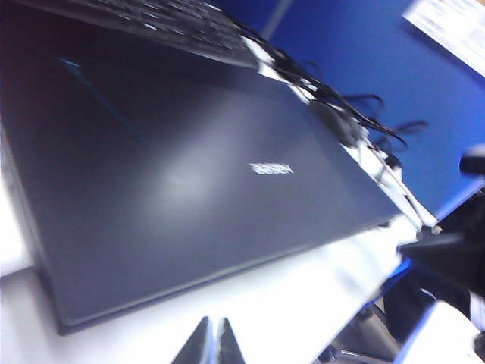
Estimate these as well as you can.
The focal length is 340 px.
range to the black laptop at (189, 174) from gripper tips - 15 cm
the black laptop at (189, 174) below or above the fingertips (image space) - above
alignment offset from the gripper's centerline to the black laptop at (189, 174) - left 3 cm and down 3 cm
